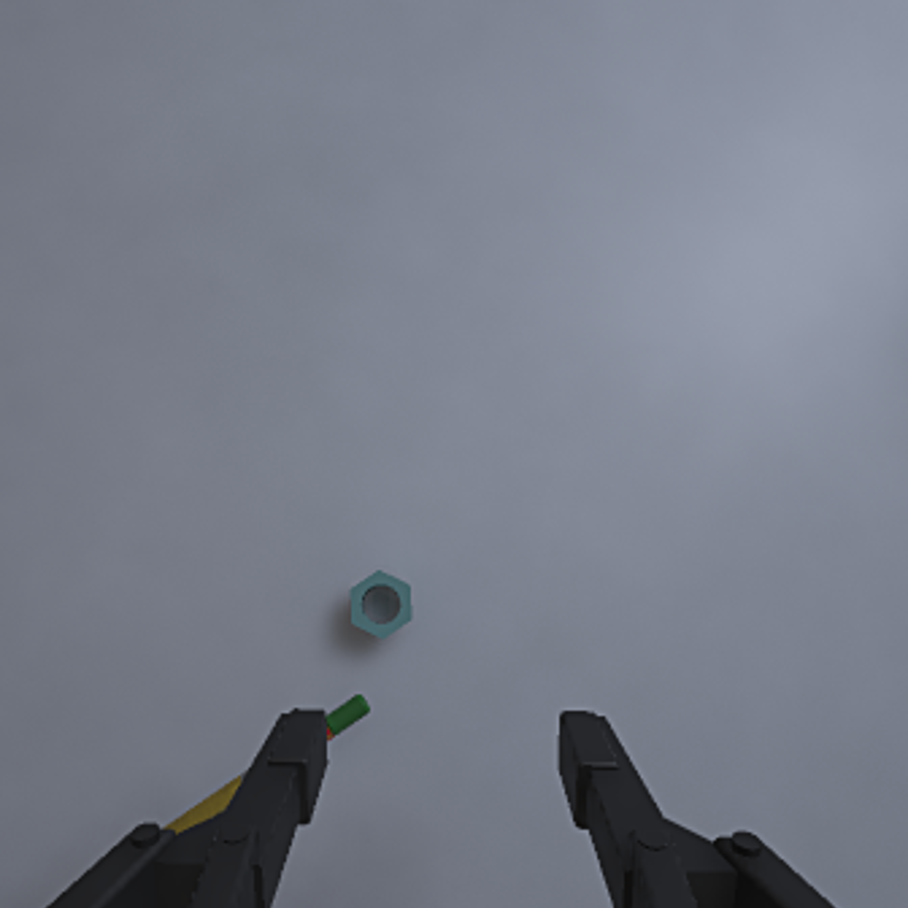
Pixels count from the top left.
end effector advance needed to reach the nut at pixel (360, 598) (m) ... 0.064
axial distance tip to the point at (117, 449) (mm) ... 87
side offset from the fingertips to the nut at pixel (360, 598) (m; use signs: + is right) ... -0.026
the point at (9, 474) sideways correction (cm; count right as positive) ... -14.7
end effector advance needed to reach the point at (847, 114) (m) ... 0.146
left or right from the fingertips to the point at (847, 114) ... right
